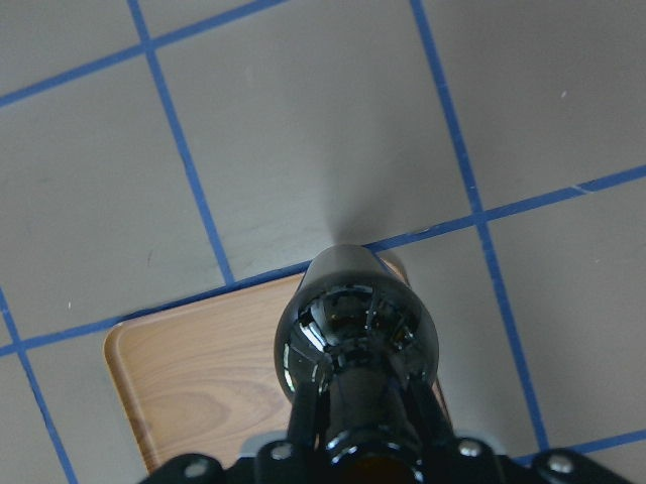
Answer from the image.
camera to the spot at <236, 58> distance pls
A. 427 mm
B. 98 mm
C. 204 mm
A

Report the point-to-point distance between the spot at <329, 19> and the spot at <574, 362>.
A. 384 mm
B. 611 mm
A

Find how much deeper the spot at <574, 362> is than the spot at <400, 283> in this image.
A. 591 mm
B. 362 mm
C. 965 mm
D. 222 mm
D

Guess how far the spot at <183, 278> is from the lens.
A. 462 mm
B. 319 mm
A

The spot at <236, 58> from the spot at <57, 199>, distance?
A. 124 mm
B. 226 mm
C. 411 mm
B

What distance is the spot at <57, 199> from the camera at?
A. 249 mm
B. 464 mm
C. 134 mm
B

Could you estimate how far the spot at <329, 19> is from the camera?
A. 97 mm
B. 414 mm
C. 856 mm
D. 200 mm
B

